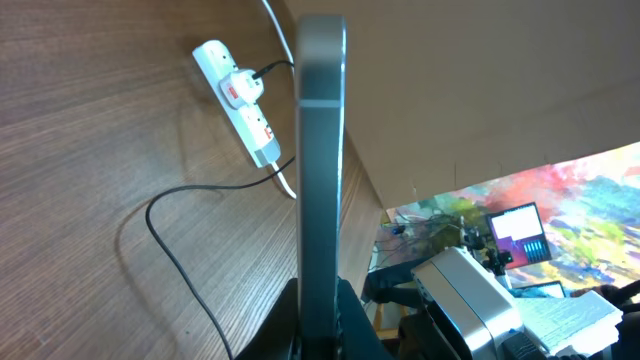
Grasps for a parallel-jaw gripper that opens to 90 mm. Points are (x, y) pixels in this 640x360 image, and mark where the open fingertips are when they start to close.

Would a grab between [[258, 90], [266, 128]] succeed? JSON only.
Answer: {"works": false, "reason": "misses"}

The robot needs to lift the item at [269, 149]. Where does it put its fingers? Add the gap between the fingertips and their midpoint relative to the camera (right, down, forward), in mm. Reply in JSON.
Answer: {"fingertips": [[255, 65], [264, 106]], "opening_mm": 68, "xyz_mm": [-92, -143, 486]}

